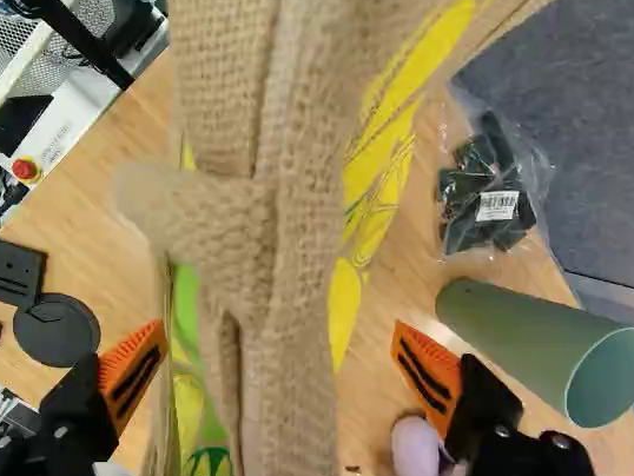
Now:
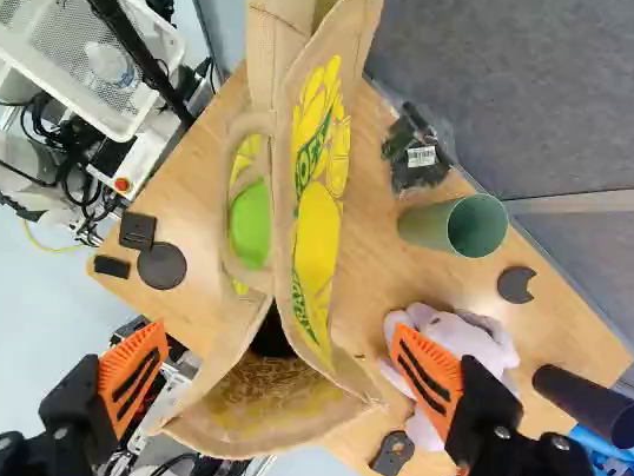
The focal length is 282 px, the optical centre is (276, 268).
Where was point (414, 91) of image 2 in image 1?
[507, 98]
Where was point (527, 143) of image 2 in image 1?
out of view
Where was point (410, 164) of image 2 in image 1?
[480, 216]
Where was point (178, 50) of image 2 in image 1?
out of view
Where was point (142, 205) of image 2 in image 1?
[22, 231]
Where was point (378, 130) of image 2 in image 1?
[440, 153]
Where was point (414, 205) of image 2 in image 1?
[466, 274]
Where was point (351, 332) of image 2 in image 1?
[346, 438]
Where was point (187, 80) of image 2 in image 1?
[135, 17]
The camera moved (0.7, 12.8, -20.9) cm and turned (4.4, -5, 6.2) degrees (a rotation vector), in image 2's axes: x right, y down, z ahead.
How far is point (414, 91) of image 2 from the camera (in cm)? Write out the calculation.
Match in image 1: (507, 98)
Lens distortion: too large to triangulate
Depth ≈ 49.5 cm
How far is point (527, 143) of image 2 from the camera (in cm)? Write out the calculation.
Match in image 1: out of view, so can't triangulate
Depth ≈ 41.9 cm
